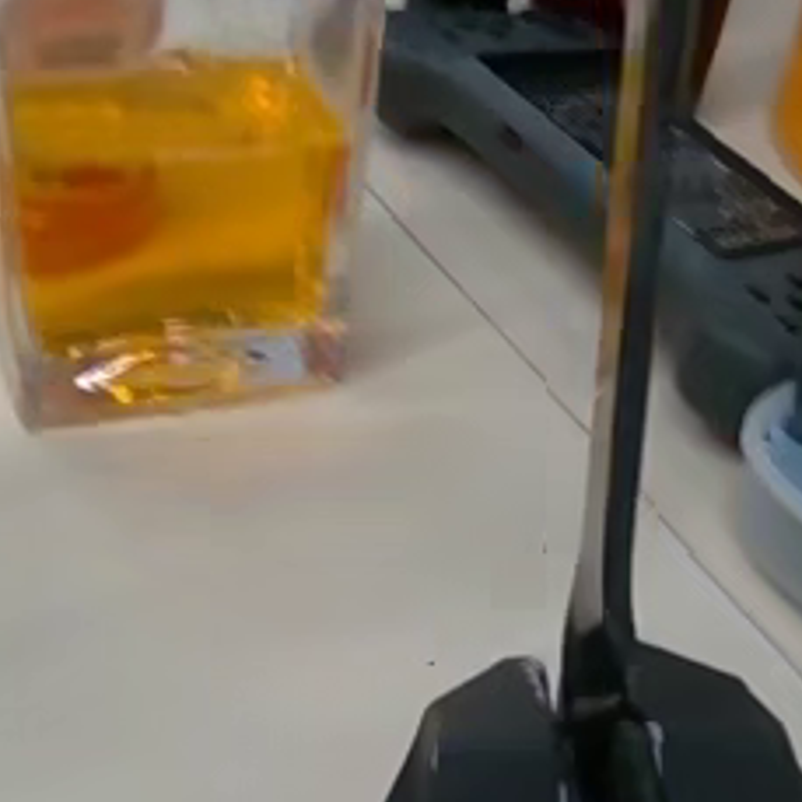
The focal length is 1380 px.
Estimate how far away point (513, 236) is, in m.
0.450
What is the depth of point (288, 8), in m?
0.311
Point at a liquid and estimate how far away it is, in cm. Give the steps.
Position in the image: (180, 187)
Edge pixels: (8, 252), (338, 213)
Apparent span = √((338 - 8)² + (252 - 213)²) = 332 px
Real span ≈ 8.1 cm
Distance from the camera = focal length · real span / apparent span = 1380 · 8.1 / 332 = 33.7 cm
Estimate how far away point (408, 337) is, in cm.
41.1
